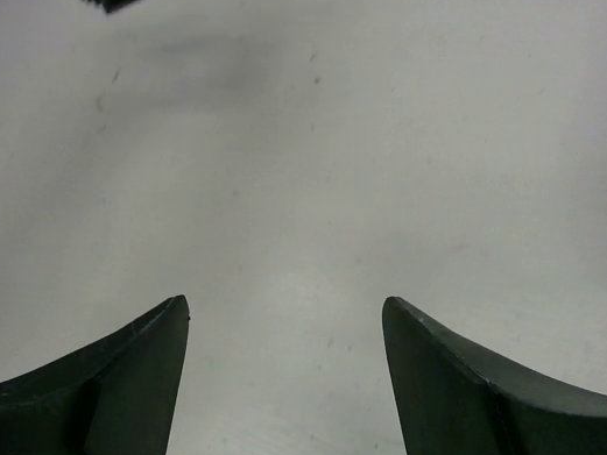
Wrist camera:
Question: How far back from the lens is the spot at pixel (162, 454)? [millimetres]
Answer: 116

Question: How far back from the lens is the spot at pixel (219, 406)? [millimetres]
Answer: 352

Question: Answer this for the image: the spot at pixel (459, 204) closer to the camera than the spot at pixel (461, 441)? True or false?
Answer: false

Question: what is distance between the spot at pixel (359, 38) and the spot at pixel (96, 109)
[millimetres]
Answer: 304

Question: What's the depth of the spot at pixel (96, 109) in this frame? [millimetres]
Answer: 515

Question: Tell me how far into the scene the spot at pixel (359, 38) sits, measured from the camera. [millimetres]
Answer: 410

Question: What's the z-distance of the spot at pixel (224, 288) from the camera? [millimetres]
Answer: 383

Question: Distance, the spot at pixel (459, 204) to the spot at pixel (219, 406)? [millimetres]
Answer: 239

